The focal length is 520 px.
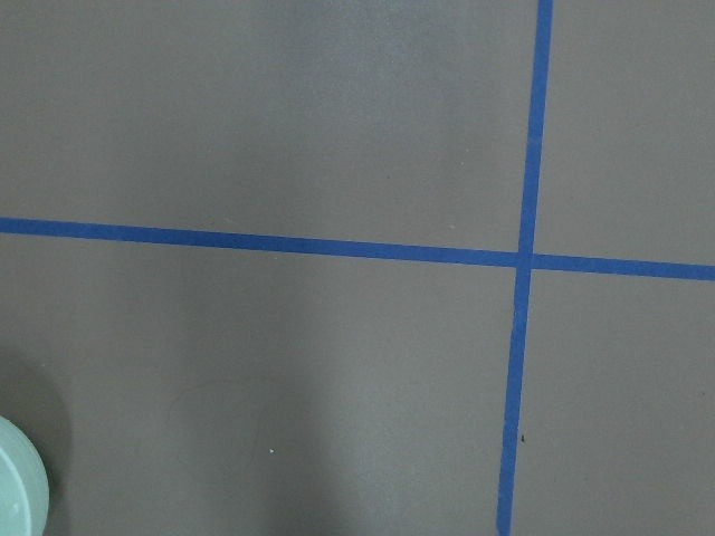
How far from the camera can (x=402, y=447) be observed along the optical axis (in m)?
0.35

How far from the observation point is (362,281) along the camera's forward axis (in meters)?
0.34

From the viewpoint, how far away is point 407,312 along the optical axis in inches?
13.48

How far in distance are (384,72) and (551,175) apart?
0.13 m

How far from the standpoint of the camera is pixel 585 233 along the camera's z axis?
342mm

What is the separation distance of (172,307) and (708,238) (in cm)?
36.0

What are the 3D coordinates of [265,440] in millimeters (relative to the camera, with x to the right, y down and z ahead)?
(-62, 117, 344)

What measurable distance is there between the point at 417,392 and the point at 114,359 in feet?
0.66

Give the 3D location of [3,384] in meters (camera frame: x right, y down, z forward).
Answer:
(-0.234, 0.079, 0.339)

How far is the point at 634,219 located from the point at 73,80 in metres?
0.38

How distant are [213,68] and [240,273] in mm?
134

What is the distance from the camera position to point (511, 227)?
0.34m

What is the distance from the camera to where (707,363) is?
0.35m

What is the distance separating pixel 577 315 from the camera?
0.34 m

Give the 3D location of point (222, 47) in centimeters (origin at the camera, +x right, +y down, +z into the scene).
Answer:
(-8.8, -14.2, 33.4)

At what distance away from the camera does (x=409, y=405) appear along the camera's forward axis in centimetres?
34.5

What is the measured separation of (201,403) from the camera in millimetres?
343

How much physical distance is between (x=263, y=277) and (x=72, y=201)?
134 mm
